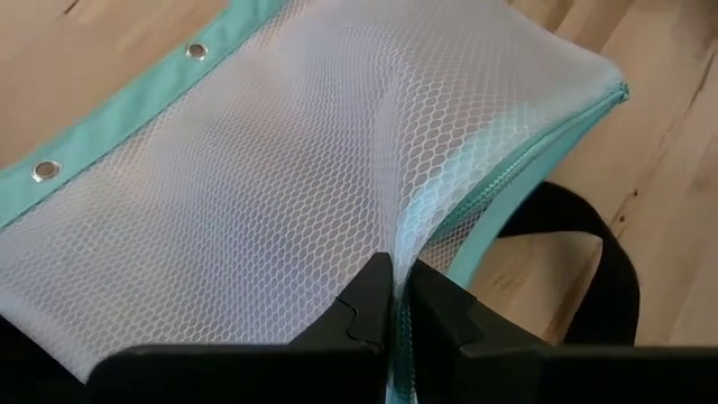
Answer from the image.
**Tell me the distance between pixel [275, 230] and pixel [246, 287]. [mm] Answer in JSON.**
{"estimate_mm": 33}

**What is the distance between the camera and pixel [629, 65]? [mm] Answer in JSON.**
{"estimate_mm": 317}

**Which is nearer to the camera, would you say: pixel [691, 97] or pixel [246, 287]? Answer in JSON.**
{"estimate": "pixel [246, 287]"}

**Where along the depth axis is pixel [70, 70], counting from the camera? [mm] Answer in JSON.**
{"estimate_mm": 218}

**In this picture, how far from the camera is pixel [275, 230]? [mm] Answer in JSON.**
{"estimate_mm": 195}

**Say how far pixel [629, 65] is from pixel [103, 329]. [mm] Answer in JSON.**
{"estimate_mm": 433}

